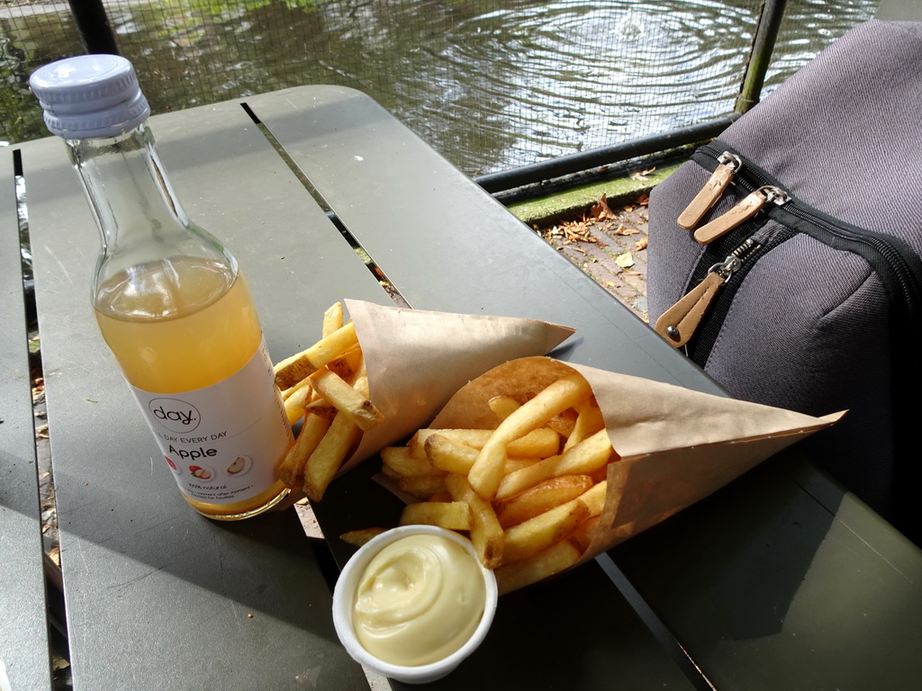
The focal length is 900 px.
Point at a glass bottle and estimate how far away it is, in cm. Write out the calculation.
Pixel: (169, 298)
Edges: (74, 58), (255, 511)
Apparent size = √((255 − 74)² + (511 − 58)²) = 488 px
Physical size ≈ 18.2 cm
Distance = focal length × physical size / apparent size = 900 × 18.2 / 488 = 33.6 cm
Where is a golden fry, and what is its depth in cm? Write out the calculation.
Pixel: (481, 436)
Edges: (412, 436), (560, 444)
Apparent size = √((560 − 412)² + (444 − 436)²) = 148 px
Physical size ≈ 6.1 cm
Distance = focal length × physical size / apparent size = 900 × 6.1 / 148 = 37.1 cm
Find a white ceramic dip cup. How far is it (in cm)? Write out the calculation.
Pixel: (349, 601)
Edges: (335, 589), (486, 632)
Apparent size = √((486 − 335)² + (632 − 589)²) = 157 px
Physical size ≈ 5.6 cm
Distance = focal length × physical size / apparent size = 900 × 5.6 / 157 = 32.1 cm
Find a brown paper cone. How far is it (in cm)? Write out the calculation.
Pixel: (648, 437)
Edges: (447, 405), (831, 424)
Apparent size = √((831 − 447)² + (424 − 405)²) = 384 px
Physical size ≈ 15.3 cm
Distance = focal length × physical size / apparent size = 900 × 15.3 / 384 = 35.9 cm
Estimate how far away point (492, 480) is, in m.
0.34
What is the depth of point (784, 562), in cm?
36.9
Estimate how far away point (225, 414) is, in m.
0.34
